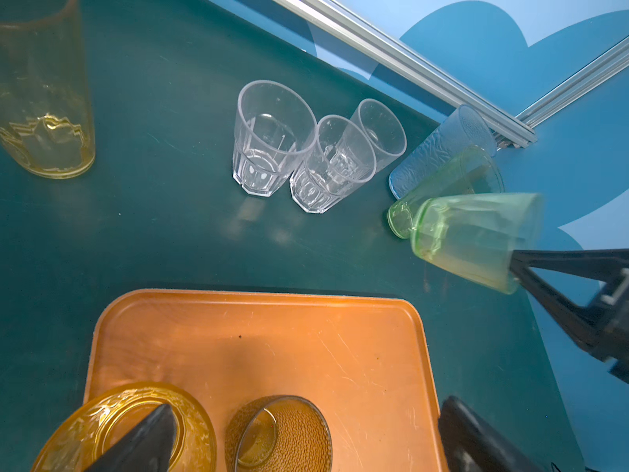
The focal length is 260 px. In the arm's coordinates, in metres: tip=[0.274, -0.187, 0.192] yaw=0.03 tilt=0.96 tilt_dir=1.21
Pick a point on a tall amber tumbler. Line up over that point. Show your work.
Tall amber tumbler: at (8, 46)
Spot straight below the gripper: (209, 392)
Gap right in the picture ≈ -0.139 m
Gap up in the picture ≈ 0.156 m
Picture right, in the arm's axes = (cos(yaw), sin(yaw)) = (cos(0.03), sin(0.03)) = (1.000, 0.030)
Picture up, in the arm's axes = (-sin(yaw), cos(yaw)) = (-0.030, 1.000)
Move = gap right × picture right + gap up × picture up = -0.139 × (1.000, 0.030) + 0.156 × (-0.030, 1.000) = (-0.144, 0.152) m
Goal = tip + move = (0.274, -0.187) + (-0.144, 0.152) = (0.130, -0.035) m
Distance to move = √((-0.144)² + 0.152²) = 0.209 m
Lined up already (within 0.02 m)? 0.209 ≥ 0.02, so no
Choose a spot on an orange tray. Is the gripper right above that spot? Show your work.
Orange tray: at (236, 346)
Spot straight below the gripper: (209, 392)
Gap right in the picture ≈ 0.020 m
Gap up in the picture ≈ 0.037 m
Picture right, in the arm's axes = (cos(yaw), sin(yaw)) = (cos(0.03), sin(0.03)) = (1.000, 0.030)
Picture up, in the arm's axes = (-sin(yaw), cos(yaw)) = (-0.030, 1.000)
Move = gap right × picture right + gap up × picture up = 0.020 × (1.000, 0.030) + 0.037 × (-0.030, 1.000) = (0.019, 0.038) m
Goal = tip + move = (0.274, -0.187) + (0.019, 0.038) = (0.293, -0.149) m
Distance to move = √(0.019² + 0.038²) = 0.042 m
Lined up (within 0.02 m)? 0.042 ≥ 0.02, so no
